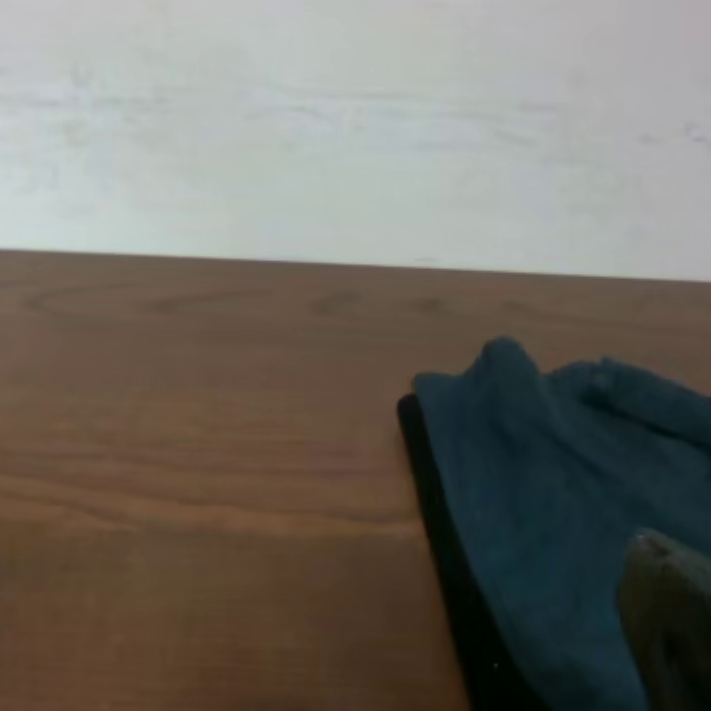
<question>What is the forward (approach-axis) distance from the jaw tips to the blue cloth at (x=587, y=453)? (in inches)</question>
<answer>9.1 in in the pointing direction.</answer>
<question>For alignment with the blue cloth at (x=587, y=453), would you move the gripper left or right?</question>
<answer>right</answer>
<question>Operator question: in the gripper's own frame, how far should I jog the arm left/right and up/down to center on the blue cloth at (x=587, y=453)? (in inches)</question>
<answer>Shift 6.3 in right and 5.0 in down.</answer>
